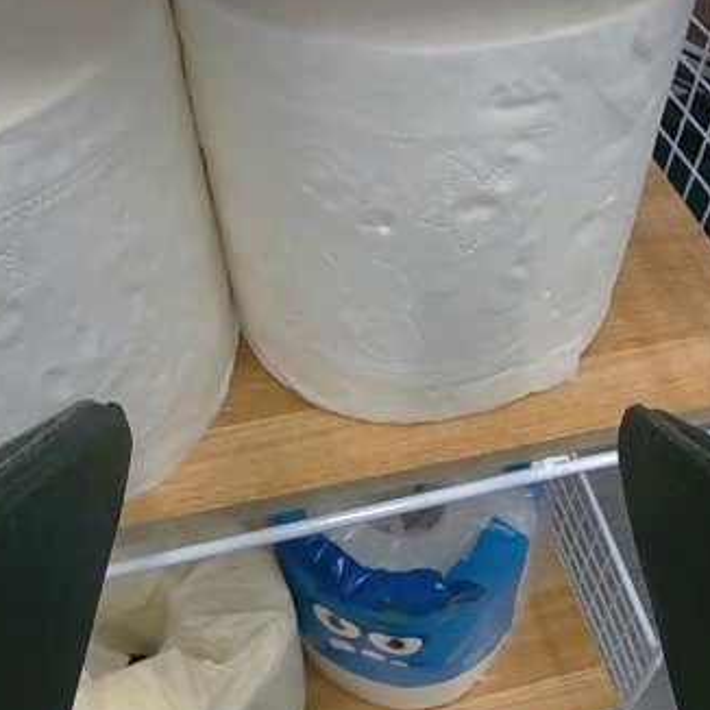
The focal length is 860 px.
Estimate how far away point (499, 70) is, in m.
0.140
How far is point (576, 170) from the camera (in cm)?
16.3
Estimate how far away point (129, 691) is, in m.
0.273
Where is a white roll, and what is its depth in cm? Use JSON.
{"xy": [436, 7], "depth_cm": 13.7}
